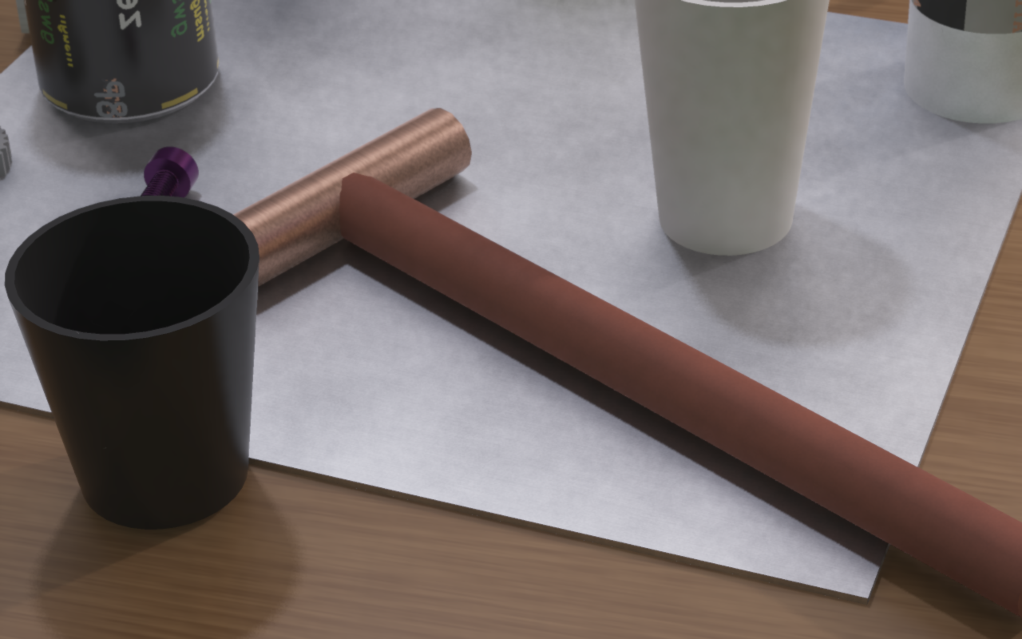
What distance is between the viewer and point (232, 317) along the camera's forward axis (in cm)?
70.1

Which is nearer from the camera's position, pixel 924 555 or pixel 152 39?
pixel 924 555

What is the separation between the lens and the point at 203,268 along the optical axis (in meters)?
0.75

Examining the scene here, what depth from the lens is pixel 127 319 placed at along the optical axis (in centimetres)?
76.0

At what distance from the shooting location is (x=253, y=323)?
0.72 m

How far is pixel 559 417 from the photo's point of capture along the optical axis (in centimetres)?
78.0

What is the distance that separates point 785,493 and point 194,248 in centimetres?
20.4

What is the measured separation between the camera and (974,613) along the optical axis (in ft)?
2.30

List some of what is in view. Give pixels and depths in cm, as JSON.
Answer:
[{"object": "cup", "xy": [150, 389], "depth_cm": 69.8}]

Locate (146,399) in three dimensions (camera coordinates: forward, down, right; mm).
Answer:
(701, 24, -109)

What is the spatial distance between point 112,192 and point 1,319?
0.09 m

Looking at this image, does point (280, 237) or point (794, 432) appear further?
point (280, 237)

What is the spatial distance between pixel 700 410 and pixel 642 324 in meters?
0.04

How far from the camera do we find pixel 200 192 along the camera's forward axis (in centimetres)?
90.0

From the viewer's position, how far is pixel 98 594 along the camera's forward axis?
721 millimetres

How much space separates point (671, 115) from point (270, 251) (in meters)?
0.15

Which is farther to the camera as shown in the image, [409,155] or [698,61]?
[409,155]

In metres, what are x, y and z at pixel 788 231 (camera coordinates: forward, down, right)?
(0.864, -0.033, 0.102)
